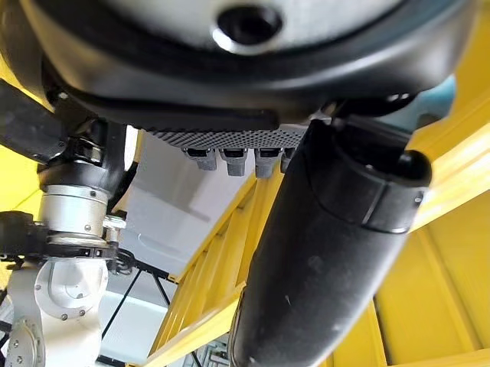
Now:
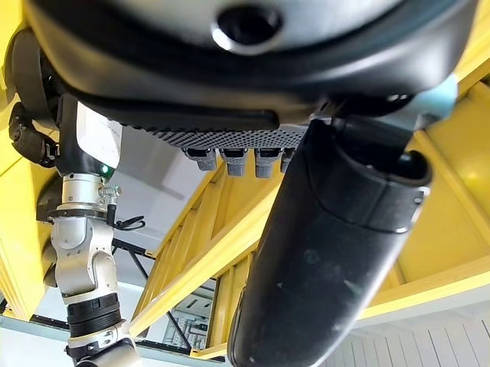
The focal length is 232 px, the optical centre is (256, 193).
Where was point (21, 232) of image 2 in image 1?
hidden
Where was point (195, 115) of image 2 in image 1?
on the gripper
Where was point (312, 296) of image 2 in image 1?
on the gripper
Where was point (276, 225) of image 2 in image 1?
on the gripper
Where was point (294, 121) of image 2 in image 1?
on the gripper
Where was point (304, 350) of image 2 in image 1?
on the gripper
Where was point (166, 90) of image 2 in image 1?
on the gripper
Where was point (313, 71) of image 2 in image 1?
on the gripper
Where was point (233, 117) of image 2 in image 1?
on the gripper
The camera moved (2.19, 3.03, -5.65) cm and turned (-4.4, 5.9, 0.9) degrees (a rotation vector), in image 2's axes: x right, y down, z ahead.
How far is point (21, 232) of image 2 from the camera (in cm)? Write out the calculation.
Match in image 1: hidden, so can't triangulate
Estimated depth: about 48.1 cm
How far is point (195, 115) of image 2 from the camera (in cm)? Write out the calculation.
Match in image 1: it moves with the camera, so can't triangulate
Estimated depth: about 5.8 cm
